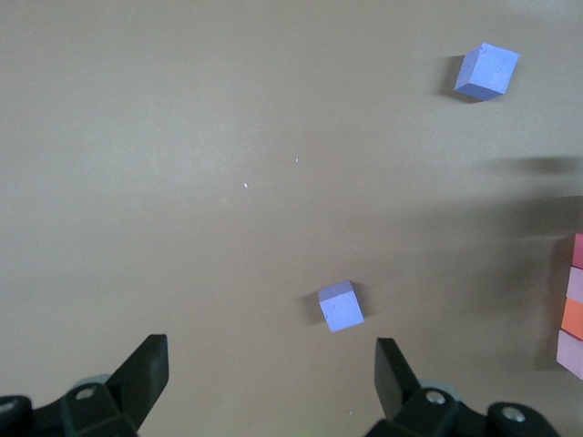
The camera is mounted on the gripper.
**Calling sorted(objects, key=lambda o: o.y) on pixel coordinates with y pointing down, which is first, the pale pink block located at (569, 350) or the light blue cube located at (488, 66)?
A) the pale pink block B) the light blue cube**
B)

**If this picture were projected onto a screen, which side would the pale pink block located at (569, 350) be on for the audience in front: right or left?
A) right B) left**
A)

